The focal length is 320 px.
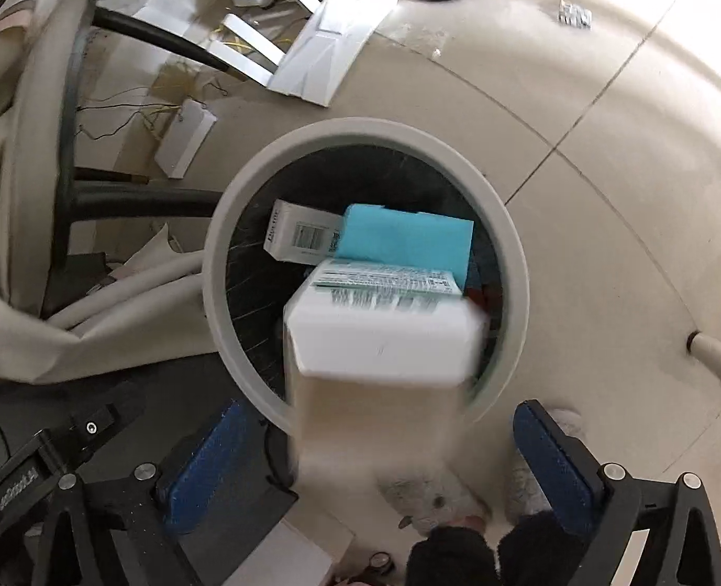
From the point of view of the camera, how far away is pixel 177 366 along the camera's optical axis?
44.8 centimetres

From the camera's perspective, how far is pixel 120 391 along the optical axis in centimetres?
11.9

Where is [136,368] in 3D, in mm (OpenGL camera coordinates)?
(-333, -106, -384)

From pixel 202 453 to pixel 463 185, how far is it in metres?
0.174

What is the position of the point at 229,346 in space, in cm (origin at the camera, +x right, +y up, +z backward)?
(-11.0, -4.4, -25.1)

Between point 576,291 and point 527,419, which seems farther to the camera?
point 576,291

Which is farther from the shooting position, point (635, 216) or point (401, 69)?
point (401, 69)

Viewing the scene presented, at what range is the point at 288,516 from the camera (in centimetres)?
52.7

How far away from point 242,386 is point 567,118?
507 millimetres

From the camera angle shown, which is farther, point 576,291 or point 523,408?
point 576,291

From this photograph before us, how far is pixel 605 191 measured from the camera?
0.329 m

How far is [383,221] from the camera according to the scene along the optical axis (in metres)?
0.181

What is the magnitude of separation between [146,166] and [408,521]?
0.917m

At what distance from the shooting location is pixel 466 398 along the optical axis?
0.196 meters

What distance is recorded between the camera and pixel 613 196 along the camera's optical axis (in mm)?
324

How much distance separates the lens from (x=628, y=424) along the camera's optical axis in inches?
13.52

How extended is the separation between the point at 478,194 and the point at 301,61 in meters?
0.453
